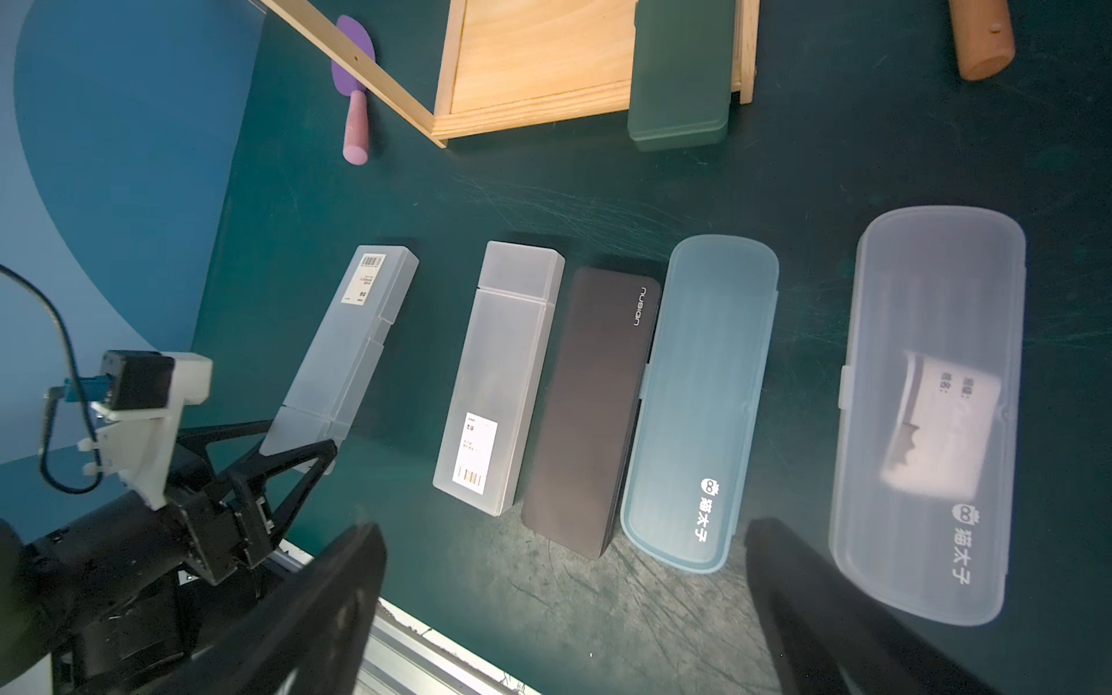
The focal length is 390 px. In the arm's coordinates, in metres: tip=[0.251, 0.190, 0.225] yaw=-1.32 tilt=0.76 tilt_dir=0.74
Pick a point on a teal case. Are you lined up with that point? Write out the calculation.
Teal case: pixel (704, 375)
Going straight down, the gripper lands at: (671, 462)
Offset right in the picture ≈ 0.025 m
Offset up in the picture ≈ 0.057 m
Picture right, in the arm's axes = (cos(yaw), sin(yaw)) = (cos(-1.32), sin(-1.32)) = (0.248, -0.969)
Picture up, in the arm's axes = (-sin(yaw), cos(yaw)) = (0.969, 0.248)
Move = offset right * picture right + offset up * picture up = 0.025 * (0.248, -0.969) + 0.057 * (0.969, 0.248) = (0.061, -0.010) m
Target = tip + move = (0.251, 0.190) + (0.061, -0.010) = (0.312, 0.180) m
Distance to move = sqrt(0.061^2 + (-0.010)^2) = 0.062 m
Lined up (within 0.02 m)? 0.062 >= 0.02, so no
